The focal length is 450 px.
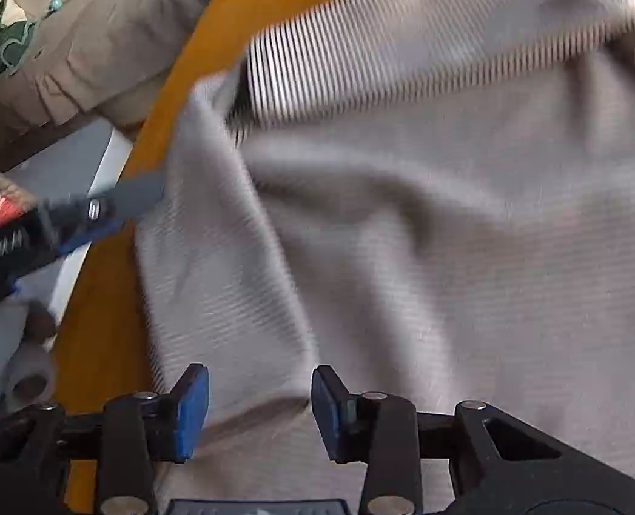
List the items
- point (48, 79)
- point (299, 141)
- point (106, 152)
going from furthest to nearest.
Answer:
point (48, 79)
point (106, 152)
point (299, 141)

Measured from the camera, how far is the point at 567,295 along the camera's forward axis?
0.166 meters

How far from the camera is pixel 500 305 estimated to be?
0.582 ft

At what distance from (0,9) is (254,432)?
2.229 meters

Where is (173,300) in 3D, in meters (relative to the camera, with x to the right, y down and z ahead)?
(-0.080, 0.024, 0.242)

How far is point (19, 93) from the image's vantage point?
1.229m

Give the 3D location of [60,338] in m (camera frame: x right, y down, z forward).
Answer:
(-0.201, 0.065, 0.312)

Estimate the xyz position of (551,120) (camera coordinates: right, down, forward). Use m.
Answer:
(0.116, -0.066, 0.192)

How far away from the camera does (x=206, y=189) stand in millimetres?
258

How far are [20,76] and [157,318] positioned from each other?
4.886ft

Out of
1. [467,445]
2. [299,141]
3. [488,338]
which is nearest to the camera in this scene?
[467,445]

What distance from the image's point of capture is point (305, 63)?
258mm

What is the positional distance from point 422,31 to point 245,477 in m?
0.256

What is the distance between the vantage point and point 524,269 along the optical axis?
17.9 cm

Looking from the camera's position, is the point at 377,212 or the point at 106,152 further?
the point at 106,152

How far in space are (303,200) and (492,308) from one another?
0.115 meters

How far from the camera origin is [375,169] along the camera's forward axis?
22.4 cm

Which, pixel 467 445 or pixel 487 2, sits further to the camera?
pixel 487 2

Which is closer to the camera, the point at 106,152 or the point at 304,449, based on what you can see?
the point at 304,449

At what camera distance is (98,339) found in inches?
11.47

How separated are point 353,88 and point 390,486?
22.1 cm

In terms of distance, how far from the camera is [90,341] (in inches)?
11.58

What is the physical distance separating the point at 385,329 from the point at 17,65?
5.705 ft
